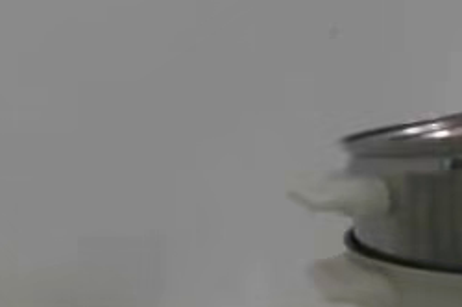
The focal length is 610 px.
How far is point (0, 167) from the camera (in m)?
0.70
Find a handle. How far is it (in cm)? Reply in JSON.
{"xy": [355, 196], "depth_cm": 37.1}
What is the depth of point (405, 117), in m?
0.69
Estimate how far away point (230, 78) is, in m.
0.68
